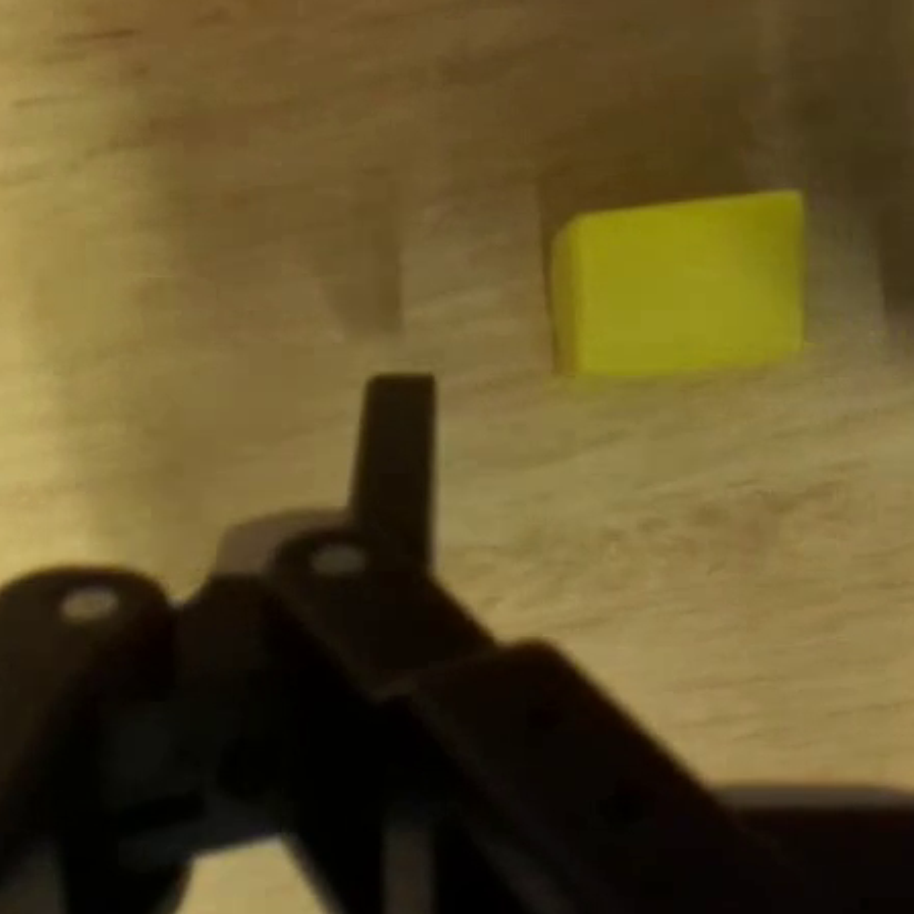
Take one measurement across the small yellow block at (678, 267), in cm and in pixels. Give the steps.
Real size ≈ 1.9 cm
Edges: (672, 204), (688, 371)
Apparent size = √((688 − 672)² + (371 − 204)²) = 168 px
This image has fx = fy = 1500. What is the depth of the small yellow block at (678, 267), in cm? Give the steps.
Distance = focal length × real size / apparent size = 1500 × 1.9 / 168 = 17.0 cm
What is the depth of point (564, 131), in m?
0.182
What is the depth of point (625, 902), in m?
0.076
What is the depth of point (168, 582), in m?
0.204
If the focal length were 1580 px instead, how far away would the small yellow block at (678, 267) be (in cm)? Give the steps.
Distance = focal length × real size / apparent size = 1580 × 1.9 / 168 = 17.9 cm
